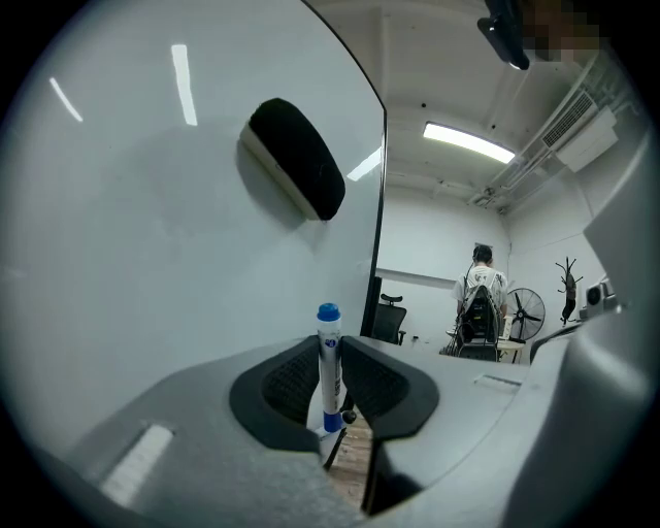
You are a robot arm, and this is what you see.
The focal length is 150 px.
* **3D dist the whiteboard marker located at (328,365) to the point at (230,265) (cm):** 10.9
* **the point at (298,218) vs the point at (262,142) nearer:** point at (262,142)
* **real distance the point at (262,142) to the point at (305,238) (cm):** 10.5
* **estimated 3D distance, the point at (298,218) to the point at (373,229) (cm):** 21.7
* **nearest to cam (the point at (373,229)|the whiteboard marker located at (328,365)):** whiteboard marker located at (328,365)
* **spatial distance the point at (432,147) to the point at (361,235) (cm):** 286.1
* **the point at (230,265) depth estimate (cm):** 11.2
